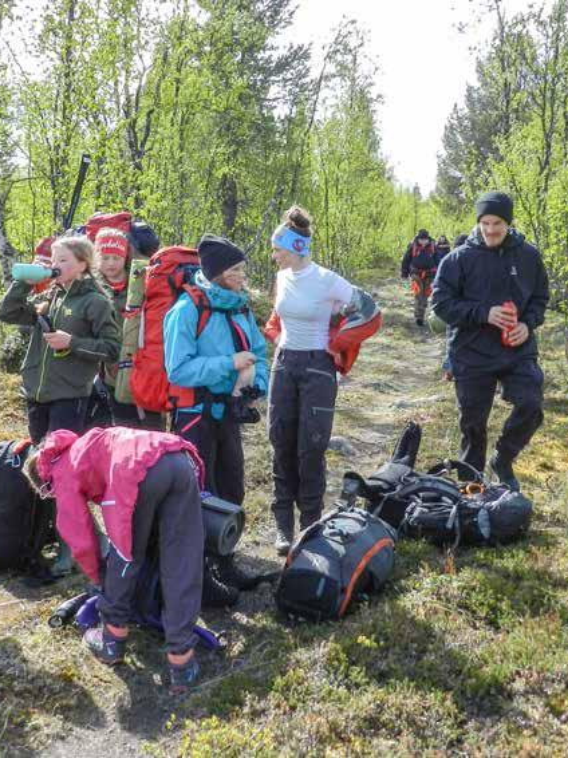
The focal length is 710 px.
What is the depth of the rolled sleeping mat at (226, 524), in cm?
423.0
